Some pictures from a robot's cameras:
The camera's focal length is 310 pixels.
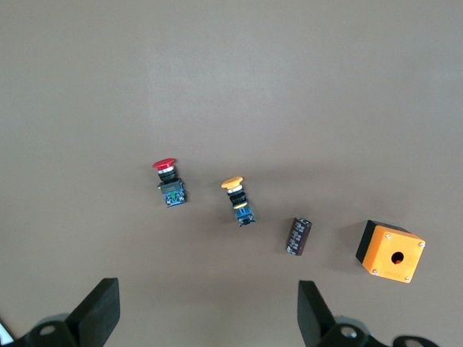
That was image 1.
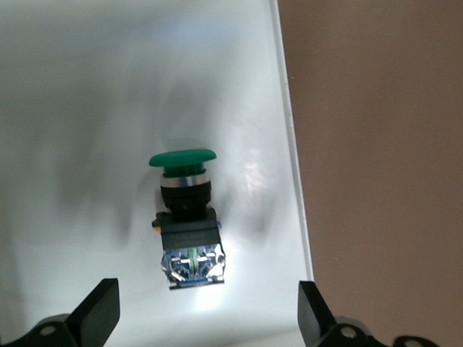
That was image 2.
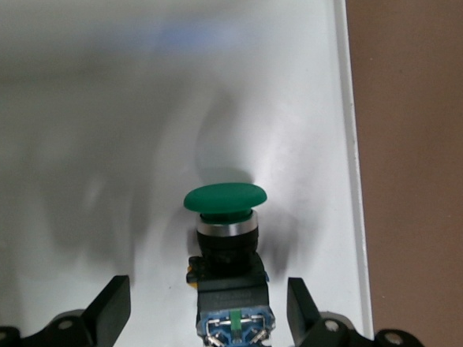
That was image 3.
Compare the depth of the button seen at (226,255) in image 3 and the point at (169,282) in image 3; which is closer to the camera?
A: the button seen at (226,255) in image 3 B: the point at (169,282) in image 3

A: the button seen at (226,255) in image 3

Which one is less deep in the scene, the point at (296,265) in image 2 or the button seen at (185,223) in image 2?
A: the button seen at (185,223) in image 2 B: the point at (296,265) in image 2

A: the button seen at (185,223) in image 2

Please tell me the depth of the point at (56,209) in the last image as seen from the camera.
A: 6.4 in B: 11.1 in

A: 6.4 in

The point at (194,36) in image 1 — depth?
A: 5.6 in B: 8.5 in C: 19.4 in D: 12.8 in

C: 19.4 in

